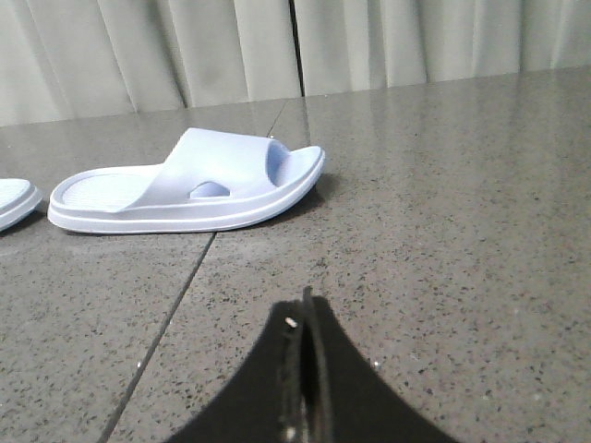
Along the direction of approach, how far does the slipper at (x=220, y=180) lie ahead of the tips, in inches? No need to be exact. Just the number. 9
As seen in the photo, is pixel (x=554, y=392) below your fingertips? yes
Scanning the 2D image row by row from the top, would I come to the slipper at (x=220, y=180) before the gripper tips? yes
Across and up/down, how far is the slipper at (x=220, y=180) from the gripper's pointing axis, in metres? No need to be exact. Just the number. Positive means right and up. -0.06, -0.03
